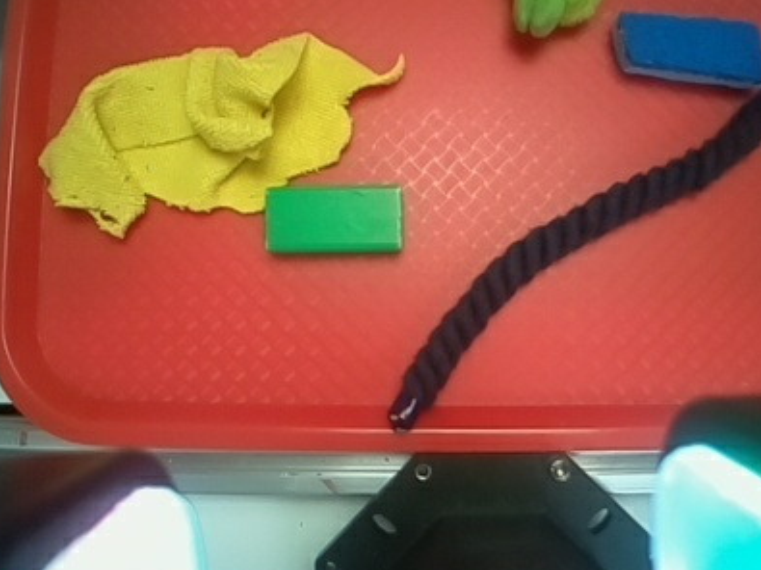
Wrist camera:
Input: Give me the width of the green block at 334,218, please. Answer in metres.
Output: approx. 0.029 m
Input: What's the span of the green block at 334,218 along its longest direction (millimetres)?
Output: approx. 62 mm
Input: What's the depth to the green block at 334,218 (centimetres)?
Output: approx. 28.2 cm
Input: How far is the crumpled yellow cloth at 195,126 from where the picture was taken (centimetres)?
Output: approx. 27.0 cm
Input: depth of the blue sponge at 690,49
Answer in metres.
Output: approx. 0.285 m
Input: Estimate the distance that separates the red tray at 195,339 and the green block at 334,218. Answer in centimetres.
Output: approx. 8.6 cm
